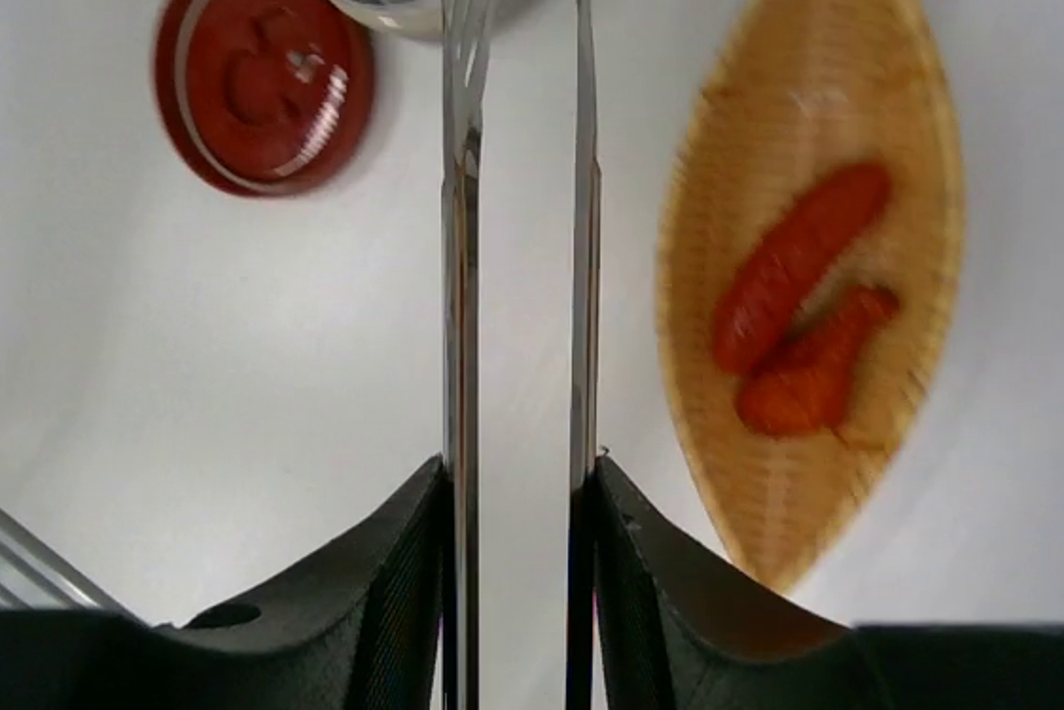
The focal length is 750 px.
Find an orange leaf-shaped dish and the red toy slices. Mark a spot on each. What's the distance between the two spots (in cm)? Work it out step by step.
Orange leaf-shaped dish: pixel (877, 57), depth ≈ 26.1 cm
Red toy slices: pixel (798, 266), depth ≈ 27.6 cm
Difference across the image ≈ 7.6 cm
Depth difference = 27.6 - 26.1 = 1.5 cm
Distance = sqrt(difference across the image^2 + depth difference^2) = sqrt(7.6^2 + 1.5^2) = 7.7 cm
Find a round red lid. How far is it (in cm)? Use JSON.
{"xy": [267, 72], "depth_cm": 35.8}
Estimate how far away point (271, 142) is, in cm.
36.1
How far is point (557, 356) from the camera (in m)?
0.344
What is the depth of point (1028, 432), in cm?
29.0
